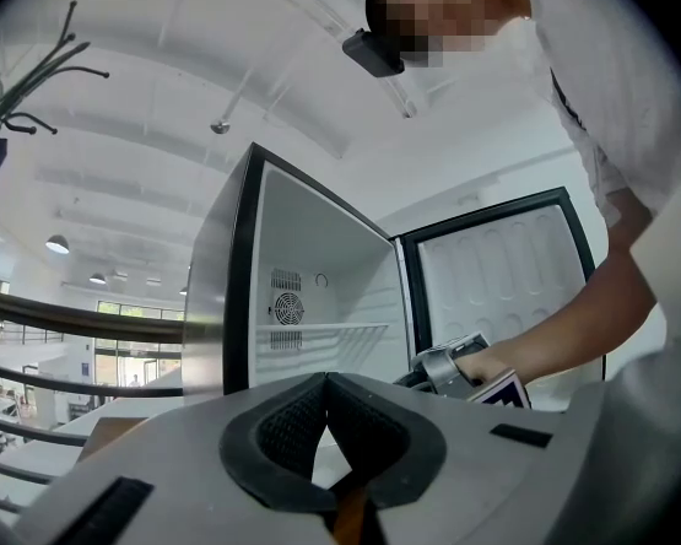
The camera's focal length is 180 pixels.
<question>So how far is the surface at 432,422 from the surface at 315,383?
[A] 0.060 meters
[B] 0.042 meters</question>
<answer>A</answer>
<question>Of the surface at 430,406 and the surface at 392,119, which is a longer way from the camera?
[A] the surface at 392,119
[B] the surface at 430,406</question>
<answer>A</answer>
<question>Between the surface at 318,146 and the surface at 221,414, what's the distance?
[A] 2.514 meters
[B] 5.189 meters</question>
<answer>B</answer>
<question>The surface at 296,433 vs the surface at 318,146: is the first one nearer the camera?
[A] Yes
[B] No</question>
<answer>A</answer>
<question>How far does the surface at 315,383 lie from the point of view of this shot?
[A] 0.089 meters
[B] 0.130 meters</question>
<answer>A</answer>
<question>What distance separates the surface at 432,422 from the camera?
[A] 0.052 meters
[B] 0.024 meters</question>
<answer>A</answer>
